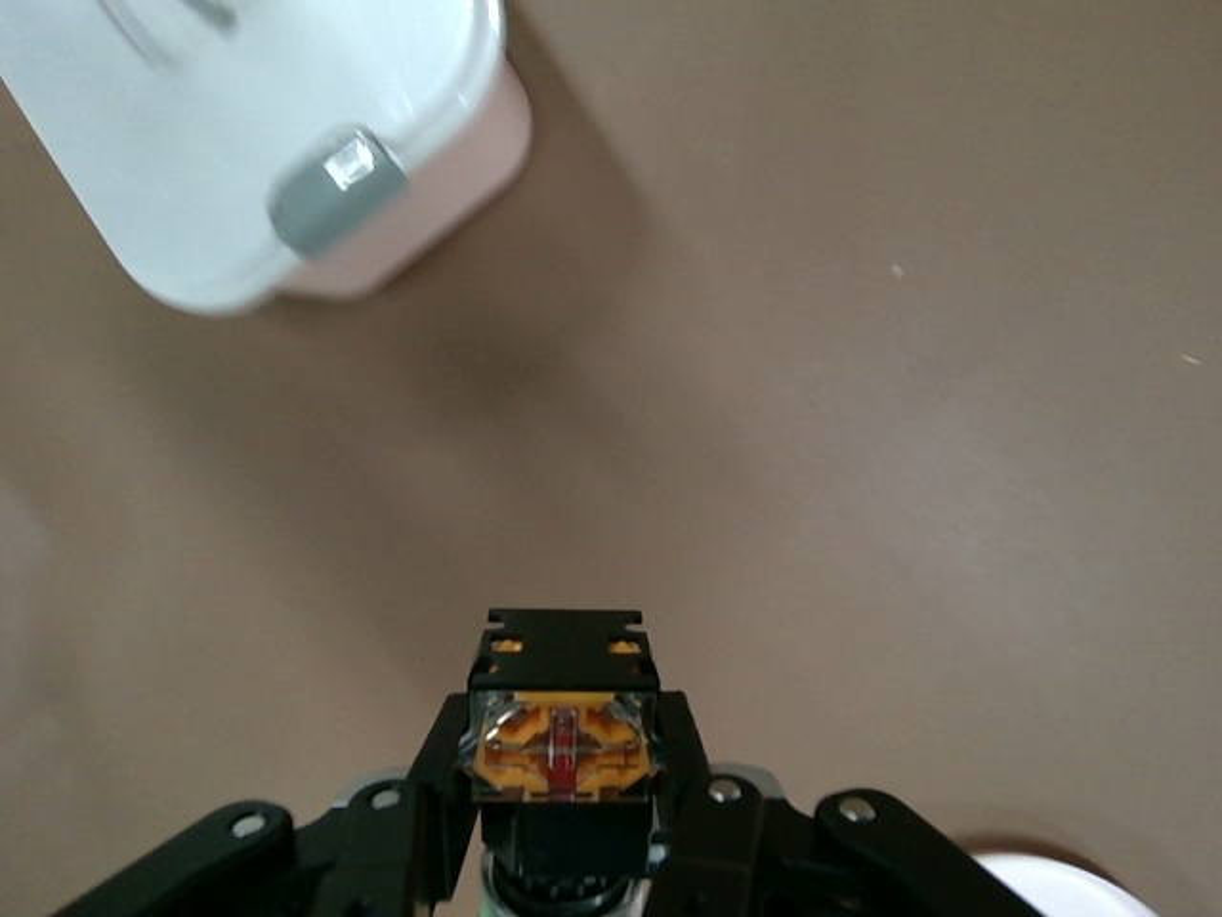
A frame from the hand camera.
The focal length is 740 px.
Input: Checking: how far is the grey clip from my camera right now?
Output: approx. 34.3 cm
Input: For my lab report, what is the width of the grey clip?
Output: approx. 3.7 cm
Input: How long is the grey clip please?
Output: approx. 6.5 cm
